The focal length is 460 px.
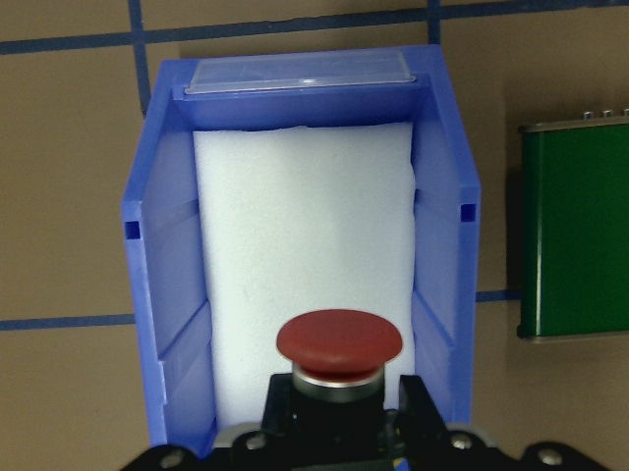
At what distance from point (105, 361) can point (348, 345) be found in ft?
1.16

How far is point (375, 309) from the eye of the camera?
37.7cm

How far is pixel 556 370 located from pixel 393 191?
0.777ft

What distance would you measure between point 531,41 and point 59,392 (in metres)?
0.52

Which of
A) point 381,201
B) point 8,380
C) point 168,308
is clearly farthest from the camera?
point 8,380

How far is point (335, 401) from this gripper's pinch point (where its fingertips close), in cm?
2.5

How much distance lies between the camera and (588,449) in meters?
0.44

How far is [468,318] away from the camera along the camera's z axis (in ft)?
0.87

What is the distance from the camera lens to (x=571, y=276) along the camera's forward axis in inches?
13.11

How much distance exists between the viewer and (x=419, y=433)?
12.1 cm

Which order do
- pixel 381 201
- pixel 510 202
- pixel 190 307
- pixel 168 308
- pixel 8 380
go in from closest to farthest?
pixel 168 308, pixel 190 307, pixel 381 201, pixel 510 202, pixel 8 380

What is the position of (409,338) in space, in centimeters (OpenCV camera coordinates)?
(7.7, 8.4, 38.1)

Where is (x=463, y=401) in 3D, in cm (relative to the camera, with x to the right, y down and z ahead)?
(8.9, 10.0, 27.7)

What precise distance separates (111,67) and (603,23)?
0.40 metres

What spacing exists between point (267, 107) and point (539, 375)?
0.34 metres

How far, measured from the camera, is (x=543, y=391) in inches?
16.82

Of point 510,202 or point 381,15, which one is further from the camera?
point 510,202

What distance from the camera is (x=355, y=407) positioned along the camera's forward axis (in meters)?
0.14

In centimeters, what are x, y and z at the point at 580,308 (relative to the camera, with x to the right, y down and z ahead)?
(19.5, 5.3, 33.7)

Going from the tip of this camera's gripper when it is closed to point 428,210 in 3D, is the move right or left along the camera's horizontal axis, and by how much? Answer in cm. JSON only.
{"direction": "right", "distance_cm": 6.6}

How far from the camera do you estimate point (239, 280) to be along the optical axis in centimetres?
37.3

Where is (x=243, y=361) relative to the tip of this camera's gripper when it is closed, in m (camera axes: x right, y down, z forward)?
(-0.075, 0.048, 0.225)

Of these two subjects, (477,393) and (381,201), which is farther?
(477,393)

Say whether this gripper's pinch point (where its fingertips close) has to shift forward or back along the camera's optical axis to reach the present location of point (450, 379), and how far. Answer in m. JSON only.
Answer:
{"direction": "forward", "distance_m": 0.116}

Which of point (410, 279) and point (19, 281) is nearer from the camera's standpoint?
point (410, 279)

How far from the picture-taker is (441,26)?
36.7 cm

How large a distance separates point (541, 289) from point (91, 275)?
37.2cm
